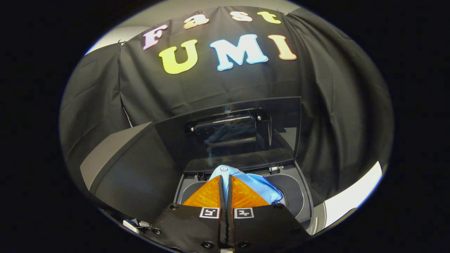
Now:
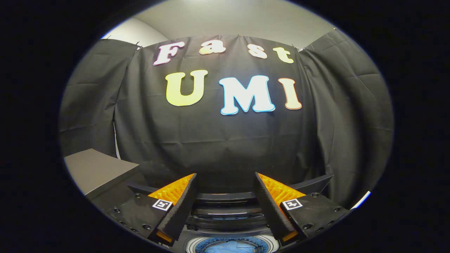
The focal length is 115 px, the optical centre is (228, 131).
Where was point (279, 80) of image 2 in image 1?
[268, 36]
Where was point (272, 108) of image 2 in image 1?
[266, 59]
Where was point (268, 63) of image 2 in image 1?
[254, 25]
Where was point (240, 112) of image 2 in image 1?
[235, 66]
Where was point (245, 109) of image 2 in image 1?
[239, 63]
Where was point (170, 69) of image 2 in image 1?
[161, 48]
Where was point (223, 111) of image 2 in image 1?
[219, 68]
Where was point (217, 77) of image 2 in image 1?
[207, 42]
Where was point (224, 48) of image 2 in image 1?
[207, 19]
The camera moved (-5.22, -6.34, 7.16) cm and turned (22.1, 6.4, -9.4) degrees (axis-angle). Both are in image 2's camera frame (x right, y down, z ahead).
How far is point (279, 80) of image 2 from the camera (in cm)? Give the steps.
Same point in image 1: (268, 36)
Lens distortion: too large to triangulate
Estimated depth ≈ 73.1 cm
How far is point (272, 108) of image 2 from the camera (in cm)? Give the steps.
Same point in image 1: (266, 59)
Lens distortion: too large to triangulate
Estimated depth ≈ 71.2 cm
